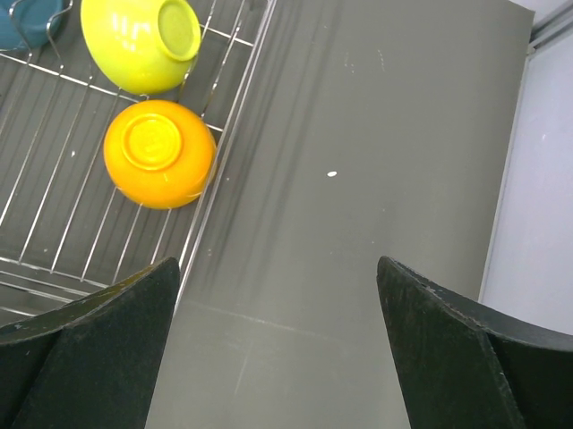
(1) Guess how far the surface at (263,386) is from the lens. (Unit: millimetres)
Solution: Approx. 391 mm
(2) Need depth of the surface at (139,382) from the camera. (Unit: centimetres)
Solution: Approx. 10.8 cm
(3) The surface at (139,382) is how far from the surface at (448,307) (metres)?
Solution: Approx. 0.094 m
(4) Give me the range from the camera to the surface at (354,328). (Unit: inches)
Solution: Approx. 16.4 in
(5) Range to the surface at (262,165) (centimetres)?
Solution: Approx. 41.4 cm
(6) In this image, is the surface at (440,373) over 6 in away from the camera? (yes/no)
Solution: No
